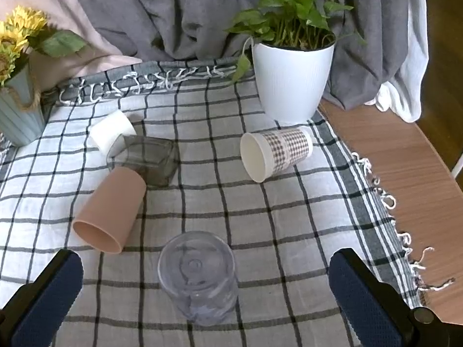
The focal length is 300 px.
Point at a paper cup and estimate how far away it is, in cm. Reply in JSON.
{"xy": [269, 152], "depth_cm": 40.2}
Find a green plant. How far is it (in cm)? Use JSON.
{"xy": [310, 9], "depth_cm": 35.5}
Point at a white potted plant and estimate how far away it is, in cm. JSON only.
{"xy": [288, 29], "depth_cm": 44.9}
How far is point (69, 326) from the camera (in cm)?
31.5
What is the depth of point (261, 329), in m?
0.300
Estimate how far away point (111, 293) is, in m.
0.347
